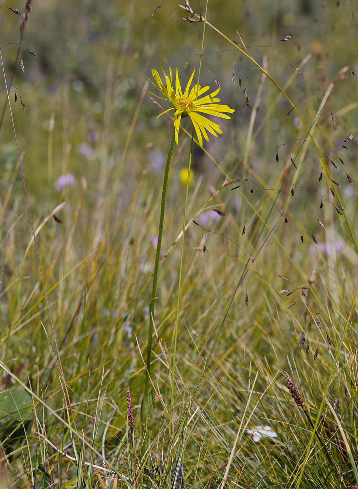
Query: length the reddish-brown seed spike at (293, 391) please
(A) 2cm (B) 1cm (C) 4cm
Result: A
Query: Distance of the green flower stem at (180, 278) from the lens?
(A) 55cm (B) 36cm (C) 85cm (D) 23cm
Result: B
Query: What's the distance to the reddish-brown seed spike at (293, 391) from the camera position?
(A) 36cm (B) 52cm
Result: A
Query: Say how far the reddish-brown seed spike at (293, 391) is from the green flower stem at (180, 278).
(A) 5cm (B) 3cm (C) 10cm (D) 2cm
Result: C
